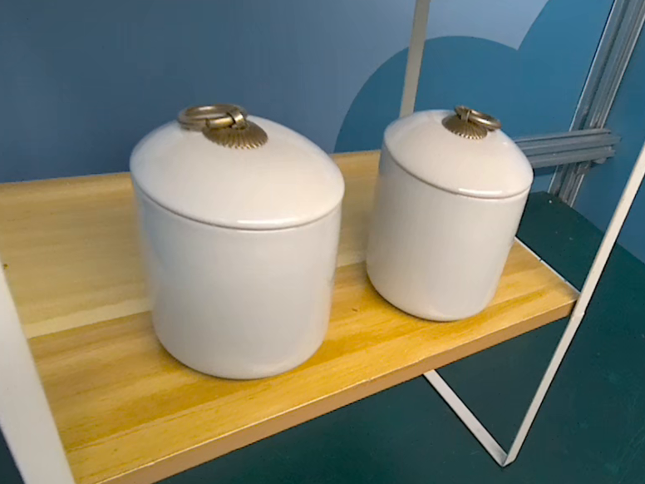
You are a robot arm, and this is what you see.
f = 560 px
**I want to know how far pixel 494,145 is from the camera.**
257 mm.

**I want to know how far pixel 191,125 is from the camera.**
222 mm.

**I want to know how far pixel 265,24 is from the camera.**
543 mm.

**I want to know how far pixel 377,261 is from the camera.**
292 mm.

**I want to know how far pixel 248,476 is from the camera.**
388 mm.

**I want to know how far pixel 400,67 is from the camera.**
631 mm.

